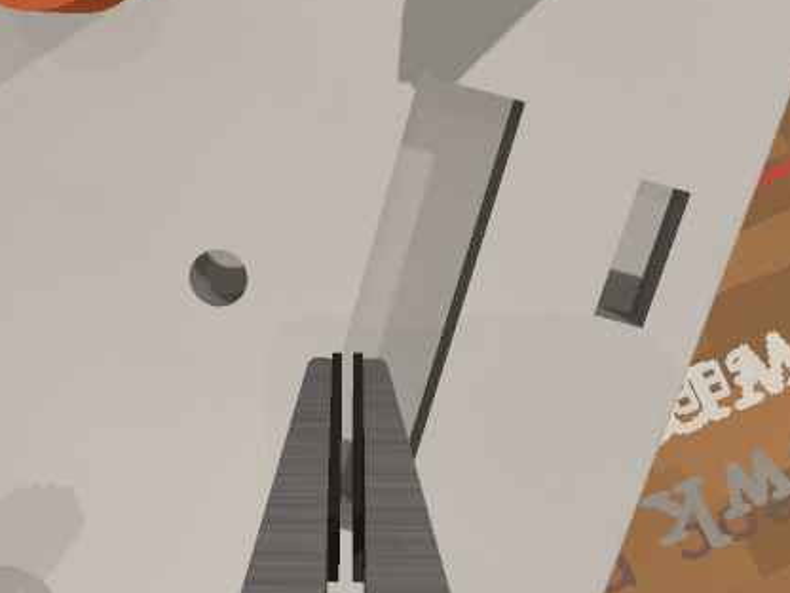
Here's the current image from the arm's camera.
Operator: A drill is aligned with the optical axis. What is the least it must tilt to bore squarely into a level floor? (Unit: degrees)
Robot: ~15°
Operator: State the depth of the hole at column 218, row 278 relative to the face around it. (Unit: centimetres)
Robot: ~0.6 cm
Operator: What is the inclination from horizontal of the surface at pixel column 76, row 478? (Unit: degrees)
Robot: ~0°
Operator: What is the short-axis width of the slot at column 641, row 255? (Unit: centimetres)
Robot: ~0.7 cm
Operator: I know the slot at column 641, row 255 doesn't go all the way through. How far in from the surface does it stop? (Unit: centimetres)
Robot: ~0.8 cm
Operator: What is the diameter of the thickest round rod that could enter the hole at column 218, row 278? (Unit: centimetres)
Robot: ~0.8 cm
